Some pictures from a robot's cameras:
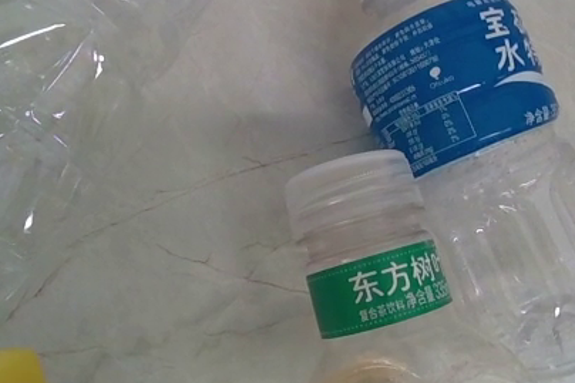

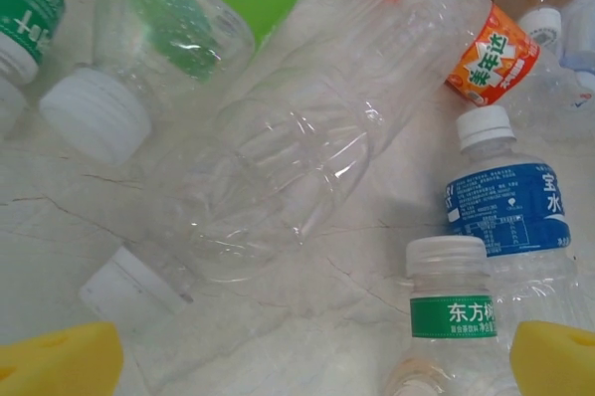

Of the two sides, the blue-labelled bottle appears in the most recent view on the right.
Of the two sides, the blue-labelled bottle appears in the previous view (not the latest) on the right.
